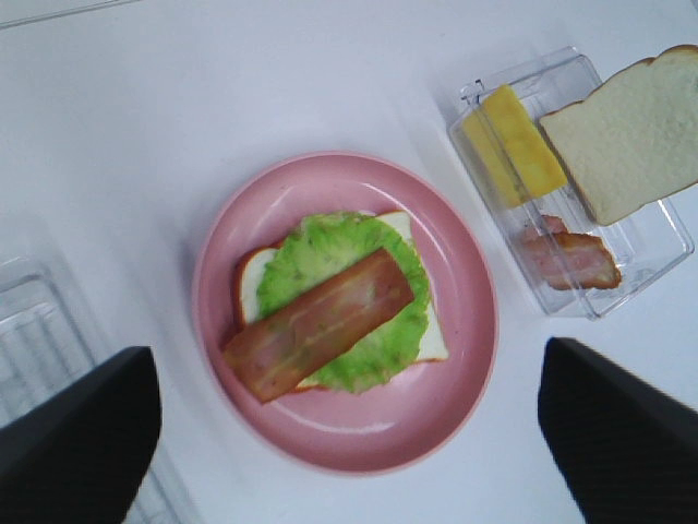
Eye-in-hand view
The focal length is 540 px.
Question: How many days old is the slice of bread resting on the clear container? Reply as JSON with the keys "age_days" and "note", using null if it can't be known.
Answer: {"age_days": null, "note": "The photo can't show how old the bread is."}

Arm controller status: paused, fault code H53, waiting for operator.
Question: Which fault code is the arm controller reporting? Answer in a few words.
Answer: Fault code H53

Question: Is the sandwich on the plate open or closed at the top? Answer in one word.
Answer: Open

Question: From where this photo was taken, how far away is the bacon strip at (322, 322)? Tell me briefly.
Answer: The camera sees the bacon strip at (322, 322) at a depth of 329 mm.

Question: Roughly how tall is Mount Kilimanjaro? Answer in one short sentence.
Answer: Mount Kilimanjaro is about 5,895 metres tall.

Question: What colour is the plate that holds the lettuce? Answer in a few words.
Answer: Pink

